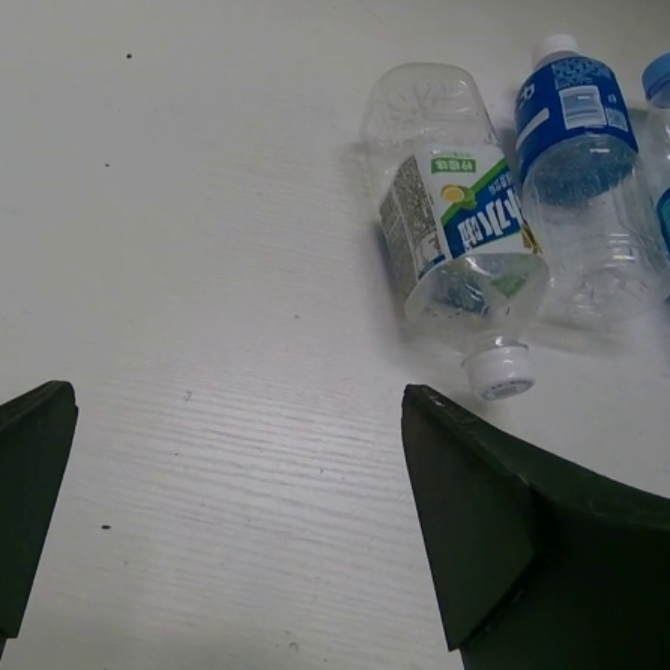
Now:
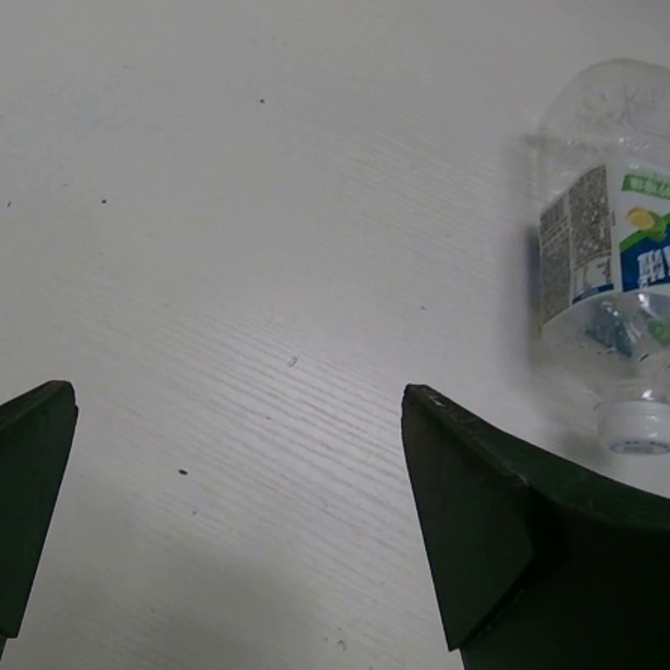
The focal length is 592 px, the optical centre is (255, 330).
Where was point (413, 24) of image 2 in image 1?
[231, 67]
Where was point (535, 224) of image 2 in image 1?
[377, 219]
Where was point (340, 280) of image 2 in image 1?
[215, 309]
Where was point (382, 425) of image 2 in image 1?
[284, 432]
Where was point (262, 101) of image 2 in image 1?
[107, 164]
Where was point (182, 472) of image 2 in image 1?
[105, 527]
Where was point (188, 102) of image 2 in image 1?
[36, 180]
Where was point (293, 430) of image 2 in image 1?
[203, 459]
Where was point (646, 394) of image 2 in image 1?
[498, 341]
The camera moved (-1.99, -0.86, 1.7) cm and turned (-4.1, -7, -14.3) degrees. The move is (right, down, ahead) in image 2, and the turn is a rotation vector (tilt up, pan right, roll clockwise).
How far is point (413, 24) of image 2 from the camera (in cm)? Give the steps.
Same point in image 1: (231, 67)
Lens distortion: small
Corrected for the turn = (231, 67) rotated by (4.1, 7, 14.3) degrees = (377, 24)
Parallax in x = 377 - 413 = -36 px
Pixels from centre = 377 - 255 = 122 px
Depth = (focal length * move right - pixels from centre * move ahead) / parallax = (592 * (-1.99) - 122 * 1.7) / (-36) = (-1178.08 - 207.4) / (-36) = -1385.48 / (-36) = 38.5 cm
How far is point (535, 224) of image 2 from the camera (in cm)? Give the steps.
Same point in image 1: (377, 219)
Lens distortion: small
Corrected for the turn = (377, 219) rotated by (4.1, 7, 14.3) degrees = (487, 215)
Parallax in x = 487 - 535 = -48 px
Pixels from centre = 487 - 255 = 232 px
Depth = (focal length * move right - pixels from centre * move ahead) / parallax = (592 * (-1.99) - 232 * 1.7) / (-48) = (-1178.08 - 394.4) / (-48) = -1572.48 / (-48) = 32.8 cm
